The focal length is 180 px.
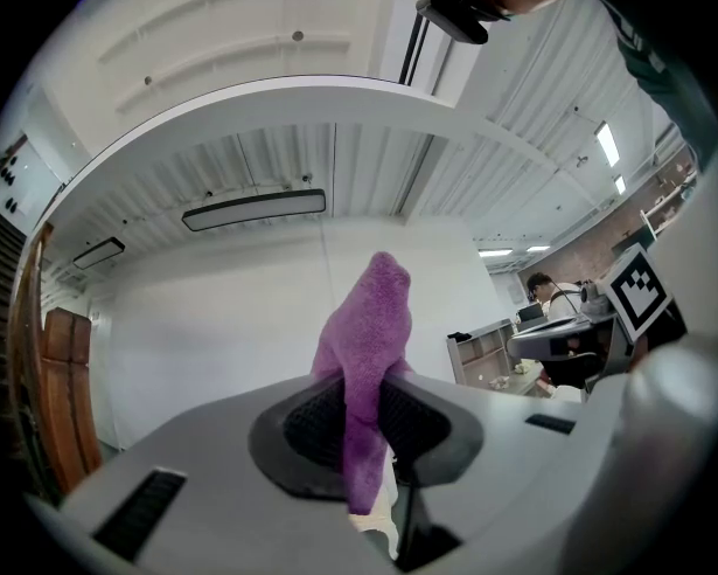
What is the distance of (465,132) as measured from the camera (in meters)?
0.938

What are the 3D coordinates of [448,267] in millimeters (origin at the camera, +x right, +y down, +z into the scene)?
(1030, -232, 1891)

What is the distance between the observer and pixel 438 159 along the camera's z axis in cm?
122.7

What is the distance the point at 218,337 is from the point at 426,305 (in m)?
1.958

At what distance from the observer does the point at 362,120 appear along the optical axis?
835 millimetres

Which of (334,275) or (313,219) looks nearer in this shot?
(334,275)

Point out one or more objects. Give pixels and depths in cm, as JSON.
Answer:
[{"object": "cloth", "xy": [364, 348], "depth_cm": 9.7}]

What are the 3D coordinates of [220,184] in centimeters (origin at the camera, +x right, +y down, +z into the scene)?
(-119.7, -88.8, 115.1)

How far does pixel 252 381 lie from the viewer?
1220mm

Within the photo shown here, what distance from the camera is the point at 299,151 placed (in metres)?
1.136

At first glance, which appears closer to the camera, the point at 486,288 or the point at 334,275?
the point at 334,275

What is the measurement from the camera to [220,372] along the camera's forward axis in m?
1.193

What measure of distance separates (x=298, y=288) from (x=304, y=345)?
1.688ft

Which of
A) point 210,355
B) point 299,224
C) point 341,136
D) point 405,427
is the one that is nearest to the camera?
point 405,427

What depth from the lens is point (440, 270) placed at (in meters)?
1.853

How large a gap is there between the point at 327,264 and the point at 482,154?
79.03 inches

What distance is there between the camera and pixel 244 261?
1.582 meters

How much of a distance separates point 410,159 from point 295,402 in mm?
1882
